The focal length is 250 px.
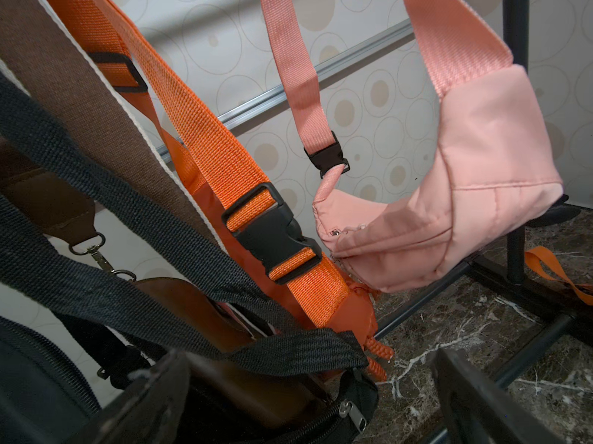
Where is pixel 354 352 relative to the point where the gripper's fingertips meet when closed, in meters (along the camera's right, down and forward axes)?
(0.031, 0.029, 0.063)

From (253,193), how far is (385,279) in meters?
0.108

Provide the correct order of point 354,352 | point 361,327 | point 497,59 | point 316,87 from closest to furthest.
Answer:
point 497,59, point 354,352, point 361,327, point 316,87

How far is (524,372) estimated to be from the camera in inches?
12.10

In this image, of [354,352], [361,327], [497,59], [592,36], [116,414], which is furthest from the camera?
[592,36]

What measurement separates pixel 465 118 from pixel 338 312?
0.443 feet

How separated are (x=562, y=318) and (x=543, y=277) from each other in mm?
99

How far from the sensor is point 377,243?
16.6 cm

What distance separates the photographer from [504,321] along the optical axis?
0.383m

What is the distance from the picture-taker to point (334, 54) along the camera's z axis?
0.559m

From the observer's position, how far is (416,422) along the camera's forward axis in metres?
0.337

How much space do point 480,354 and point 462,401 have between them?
1.296ft

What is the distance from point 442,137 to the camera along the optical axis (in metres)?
0.123

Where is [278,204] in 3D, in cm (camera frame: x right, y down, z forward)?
(-1.0, -1.0, 14.8)

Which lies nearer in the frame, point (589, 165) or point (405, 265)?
point (405, 265)

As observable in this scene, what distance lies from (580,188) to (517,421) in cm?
76.7

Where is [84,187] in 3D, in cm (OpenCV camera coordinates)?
(-10.3, -1.6, 12.9)

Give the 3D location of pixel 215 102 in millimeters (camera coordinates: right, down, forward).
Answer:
(-160, -224, 507)

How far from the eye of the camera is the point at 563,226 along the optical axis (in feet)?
1.521

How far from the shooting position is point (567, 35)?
17.03 inches

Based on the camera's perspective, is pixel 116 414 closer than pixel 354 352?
Yes

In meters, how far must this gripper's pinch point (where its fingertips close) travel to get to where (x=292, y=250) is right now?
0.071

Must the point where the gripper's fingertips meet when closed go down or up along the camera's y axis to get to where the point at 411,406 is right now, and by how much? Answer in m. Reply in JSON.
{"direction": "down", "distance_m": 0.204}

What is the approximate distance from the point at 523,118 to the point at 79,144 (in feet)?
0.729

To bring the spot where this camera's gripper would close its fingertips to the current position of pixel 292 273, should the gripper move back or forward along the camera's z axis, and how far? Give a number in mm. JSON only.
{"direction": "forward", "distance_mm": 69}

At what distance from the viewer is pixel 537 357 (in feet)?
1.015

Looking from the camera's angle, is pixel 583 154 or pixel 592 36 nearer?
pixel 592 36
